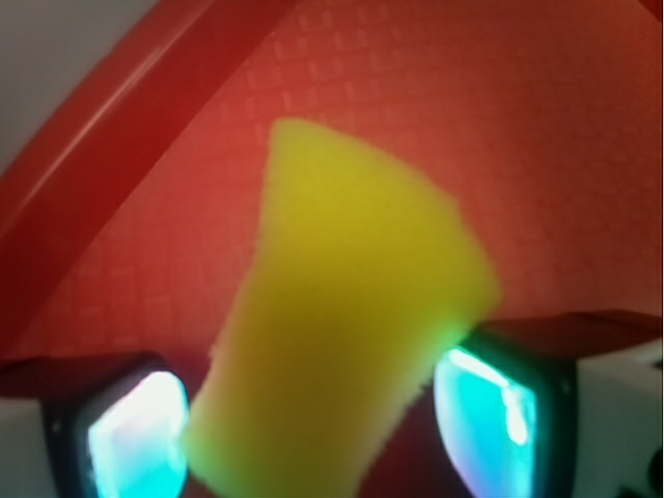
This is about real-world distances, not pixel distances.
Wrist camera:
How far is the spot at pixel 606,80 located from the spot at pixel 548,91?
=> 2.2 centimeters.
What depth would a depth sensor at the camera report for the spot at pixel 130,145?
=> 7.8 centimeters.
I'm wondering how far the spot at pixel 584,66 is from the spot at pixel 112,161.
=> 12.9 centimeters.
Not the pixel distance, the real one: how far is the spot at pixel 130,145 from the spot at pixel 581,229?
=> 11.2 centimeters.
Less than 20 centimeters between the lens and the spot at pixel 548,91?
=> Yep.
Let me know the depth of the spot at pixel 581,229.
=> 8.2 centimeters.
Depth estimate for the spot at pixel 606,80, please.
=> 8.9 centimeters.
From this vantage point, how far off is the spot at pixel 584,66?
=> 8.9 centimeters.
